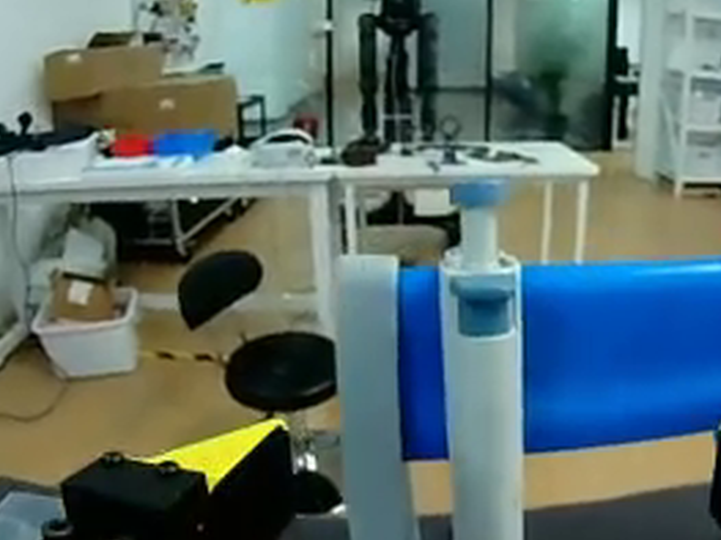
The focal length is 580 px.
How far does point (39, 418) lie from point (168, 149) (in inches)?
41.33

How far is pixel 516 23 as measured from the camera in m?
5.240

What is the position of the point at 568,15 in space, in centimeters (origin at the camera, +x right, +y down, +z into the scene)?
(199.9, -255.3, 513.8)

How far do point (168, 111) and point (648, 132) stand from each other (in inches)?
146.60

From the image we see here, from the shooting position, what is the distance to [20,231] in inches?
100.59

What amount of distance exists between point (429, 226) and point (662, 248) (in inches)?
53.68

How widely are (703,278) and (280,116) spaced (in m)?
5.925

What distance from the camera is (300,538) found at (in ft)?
1.371

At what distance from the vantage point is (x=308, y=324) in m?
2.409

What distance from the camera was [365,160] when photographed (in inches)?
70.34

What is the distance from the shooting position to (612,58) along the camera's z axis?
5.221m

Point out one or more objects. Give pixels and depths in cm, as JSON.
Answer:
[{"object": "pipette", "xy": [478, 439], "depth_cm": 17.3}]

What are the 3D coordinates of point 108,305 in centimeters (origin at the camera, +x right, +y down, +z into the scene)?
(-96.0, 14.7, 205.4)

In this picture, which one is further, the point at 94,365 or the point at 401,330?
the point at 94,365

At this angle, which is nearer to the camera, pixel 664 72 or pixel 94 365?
pixel 94 365

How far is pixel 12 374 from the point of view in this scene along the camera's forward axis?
2.063 meters

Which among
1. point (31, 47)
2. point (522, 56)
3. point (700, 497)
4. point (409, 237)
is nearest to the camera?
point (700, 497)

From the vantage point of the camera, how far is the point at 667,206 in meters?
3.695
